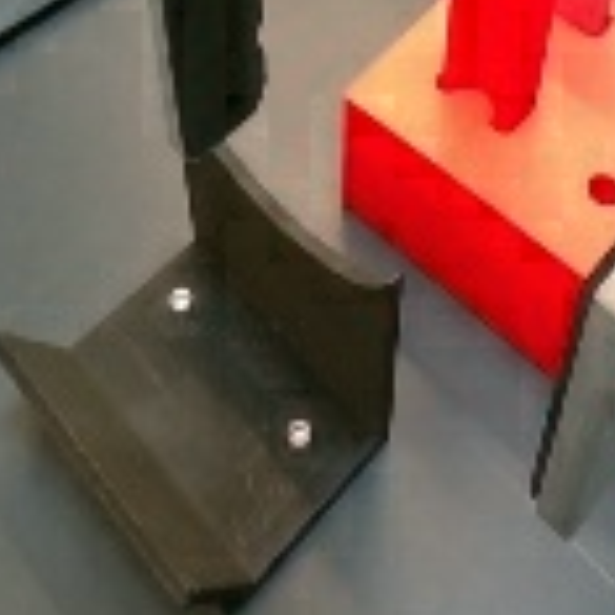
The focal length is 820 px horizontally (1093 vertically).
Input: For this image, is the fixture at column 207, row 417 less than 0.15 m away from the camera?
Output: No
Input: Which is the more distant of point column 60, row 18 and point column 102, row 291?
Output: My answer is point column 60, row 18.
Input: Point column 44, row 113 is how far from the camera? I need it in metres.
Output: It's about 0.446 m away.
Input: Say the depth of point column 13, row 391. I need it in metres.
Output: Roughly 0.355 m.
Input: Please tell me the depth of point column 391, row 465 as seen from the camera. I need it in metres.
Output: Roughly 0.332 m from the viewpoint.
